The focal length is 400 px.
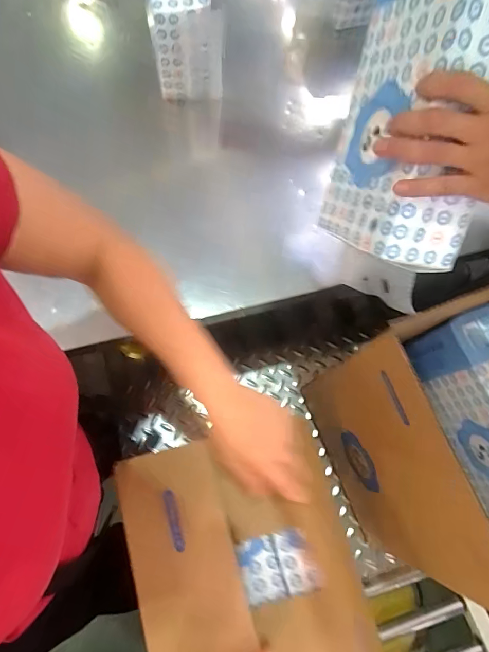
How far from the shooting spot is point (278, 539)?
49.6 centimetres

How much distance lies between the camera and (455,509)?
0.473 m

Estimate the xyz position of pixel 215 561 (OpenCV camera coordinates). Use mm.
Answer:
(-37, 282, 464)

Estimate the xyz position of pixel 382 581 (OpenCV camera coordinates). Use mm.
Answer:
(271, 511, 797)

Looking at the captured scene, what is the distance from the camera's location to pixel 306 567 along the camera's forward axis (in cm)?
48.8

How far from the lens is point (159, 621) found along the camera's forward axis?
0.448m

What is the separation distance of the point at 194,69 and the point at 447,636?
4.190ft

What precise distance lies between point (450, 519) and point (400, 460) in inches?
3.55

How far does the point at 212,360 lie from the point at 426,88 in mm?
322

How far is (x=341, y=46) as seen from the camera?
2.784 ft

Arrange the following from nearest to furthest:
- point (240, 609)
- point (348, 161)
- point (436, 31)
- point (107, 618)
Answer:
point (436, 31), point (240, 609), point (348, 161), point (107, 618)

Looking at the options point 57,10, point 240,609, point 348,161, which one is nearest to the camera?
point 240,609

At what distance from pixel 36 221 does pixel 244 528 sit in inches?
16.41

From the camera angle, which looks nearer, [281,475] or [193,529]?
[281,475]

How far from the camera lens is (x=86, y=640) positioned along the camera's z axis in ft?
4.036

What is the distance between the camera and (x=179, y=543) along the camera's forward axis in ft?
1.555

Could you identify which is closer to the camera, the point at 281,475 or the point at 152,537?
the point at 281,475

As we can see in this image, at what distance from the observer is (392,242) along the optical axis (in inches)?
16.54

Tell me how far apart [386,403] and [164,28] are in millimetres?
644

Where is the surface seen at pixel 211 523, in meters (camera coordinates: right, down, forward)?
(-0.042, 0.244, 0.477)

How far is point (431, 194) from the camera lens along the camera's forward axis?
400 mm

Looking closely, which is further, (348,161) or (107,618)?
(107,618)

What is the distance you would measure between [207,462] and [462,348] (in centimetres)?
41.8
